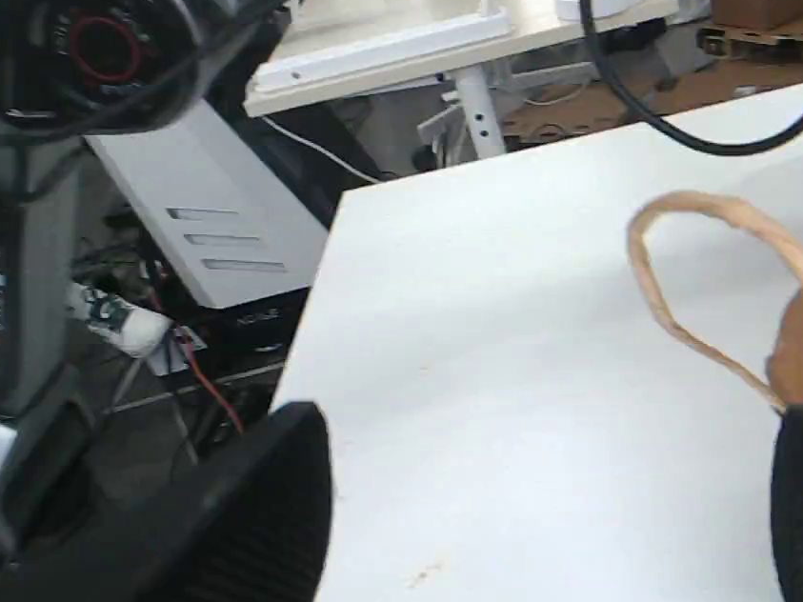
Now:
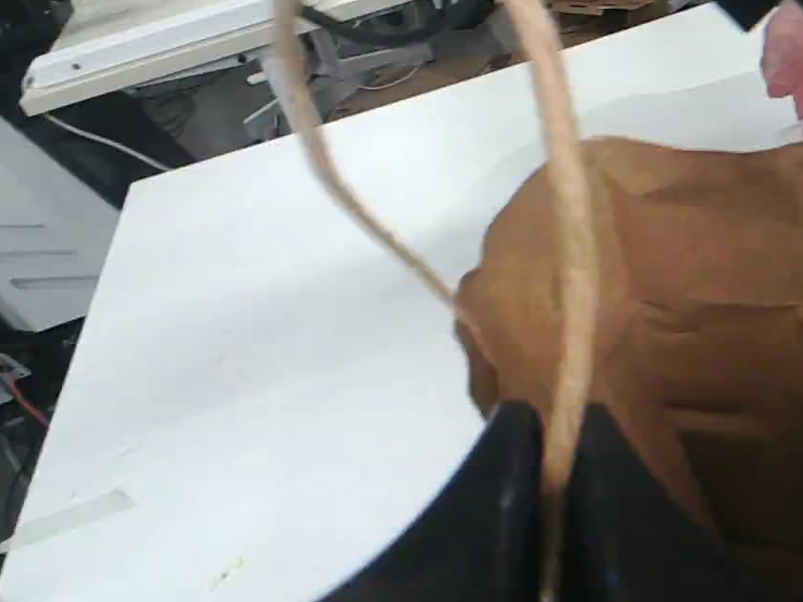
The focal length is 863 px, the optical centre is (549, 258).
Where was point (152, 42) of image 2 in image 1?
[360, 57]
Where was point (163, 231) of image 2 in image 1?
[374, 240]
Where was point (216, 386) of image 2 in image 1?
[425, 392]
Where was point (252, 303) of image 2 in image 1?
[457, 317]
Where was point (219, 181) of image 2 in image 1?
[424, 197]
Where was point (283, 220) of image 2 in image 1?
[484, 241]
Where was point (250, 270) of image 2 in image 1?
[454, 285]
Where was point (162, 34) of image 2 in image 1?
[369, 50]
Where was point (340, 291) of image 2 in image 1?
[539, 316]
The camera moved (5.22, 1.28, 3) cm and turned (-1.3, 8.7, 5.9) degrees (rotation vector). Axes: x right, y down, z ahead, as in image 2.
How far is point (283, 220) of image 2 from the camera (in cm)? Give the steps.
Match in image 1: (484, 241)
Lens distortion: small
With the camera's turn undone = (484, 241) rotated by (1.3, -8.7, -5.9) degrees = (347, 235)
Disparity in x = 347 - 283 = 64 px
Pixels from centre = 347 - 549 = -202 px
Depth = (focal length × move right - pixels from centre × move ahead) / disparity = (863 × 5.22 - (-202) × 3) / 64 = (4504.86 - (-606)) / 64 = 5110.86 / 64 = 79.9 cm
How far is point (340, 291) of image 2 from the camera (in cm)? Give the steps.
Match in image 1: (539, 316)
Lens distortion: small
With the camera's turn undone = (539, 316) rotated by (1.3, -8.7, -5.9) degrees = (412, 305)
Disparity in x = 412 - 340 = 72 px
Pixels from centre = 412 - 549 = -137 px
Depth = (focal length × move right - pixels from centre × move ahead) / disparity = (863 × 5.22 - (-137) × 3) / 72 = (4504.86 - (-411)) / 72 = 4915.86 / 72 = 68.3 cm
